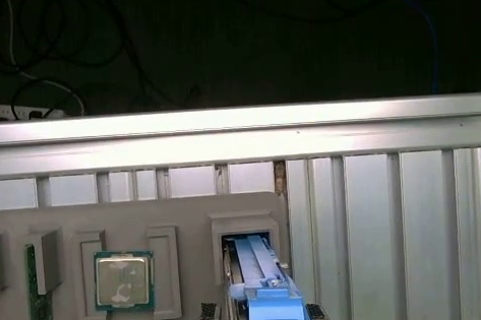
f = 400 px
- Check this for me: is the processor chip near (124, 281) narrower than 9 cm? Return a boolean.
= true
- Seen in the photo, is the disk near (259, 266) positioned left or right of the processor chip near (124, 281)?
= right
- Which way, closer to the camera or farther from it, must the grey fixture tray near (191, 210) be carried to arrive at the disk near (259, 266)?
= closer
- When the grey fixture tray near (191, 210) is moved to the disk near (259, 266), is the motion up or down in the image?
= down
- Hey, how would you shift the processor chip near (124, 281) so it ends up where the grey fixture tray near (191, 210) is? Use the camera's left/right, up/down and forward/back. (Unit: cm)
= right by 4.0; up by 4.3; forward by 1.4
